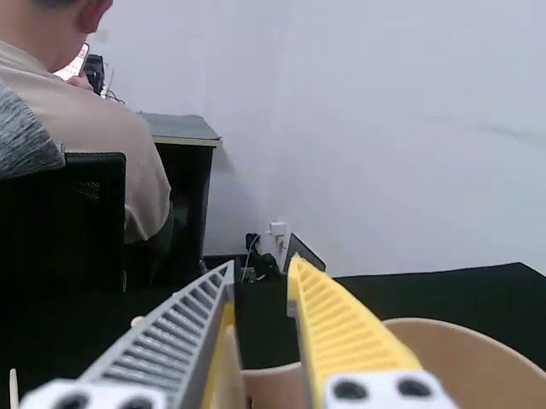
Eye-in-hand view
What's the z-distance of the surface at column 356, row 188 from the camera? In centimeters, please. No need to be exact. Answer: Depth: 111 cm.
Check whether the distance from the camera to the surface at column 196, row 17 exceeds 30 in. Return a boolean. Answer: true
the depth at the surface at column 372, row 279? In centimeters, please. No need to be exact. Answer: That's 48 cm.
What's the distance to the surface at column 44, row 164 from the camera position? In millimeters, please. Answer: 394 mm, roughly.
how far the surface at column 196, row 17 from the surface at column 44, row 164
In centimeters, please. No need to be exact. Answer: ~126 cm
